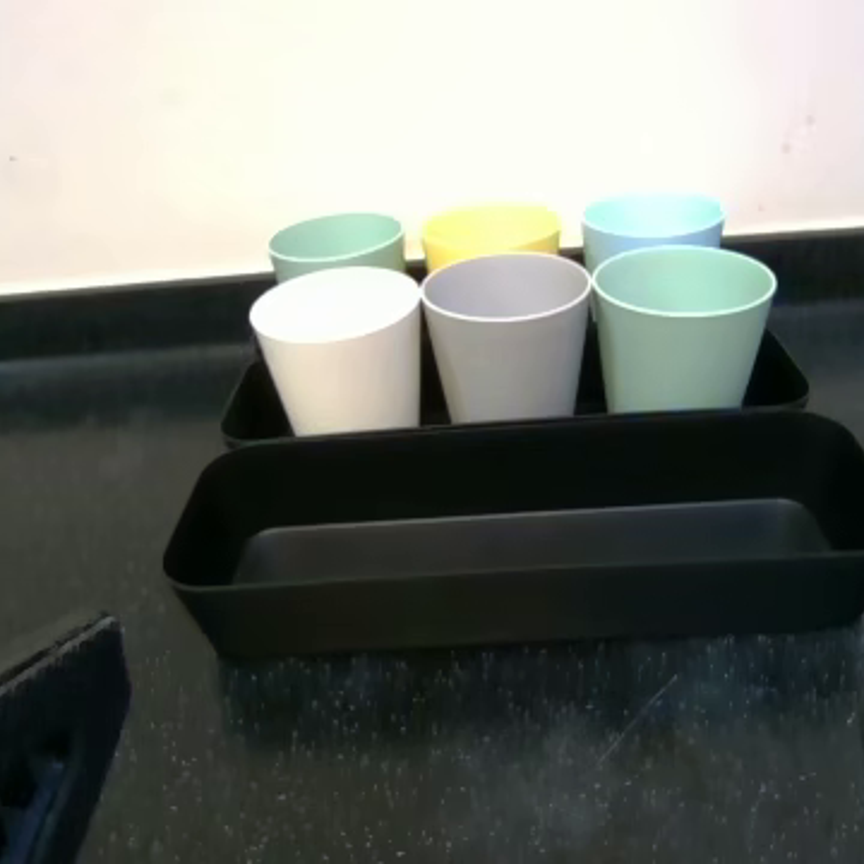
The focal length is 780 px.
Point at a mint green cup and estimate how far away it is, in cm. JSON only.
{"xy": [702, 346], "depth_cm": 30.2}
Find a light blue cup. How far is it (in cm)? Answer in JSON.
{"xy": [632, 219], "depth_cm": 41.9}
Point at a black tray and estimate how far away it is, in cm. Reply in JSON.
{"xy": [658, 524], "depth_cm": 32.7}
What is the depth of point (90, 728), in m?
0.090
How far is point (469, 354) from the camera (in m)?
0.322
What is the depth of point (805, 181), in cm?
45.4
